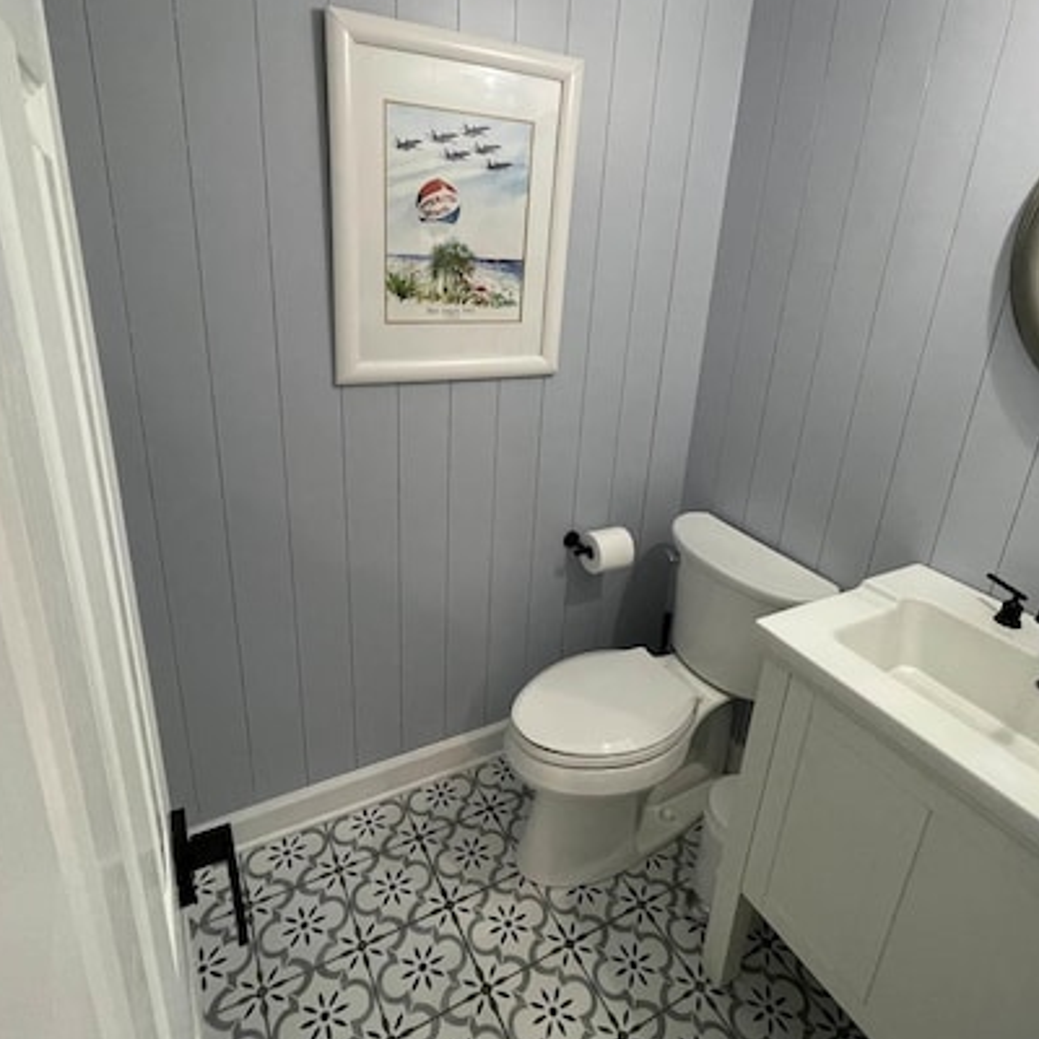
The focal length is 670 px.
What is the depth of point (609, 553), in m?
1.75
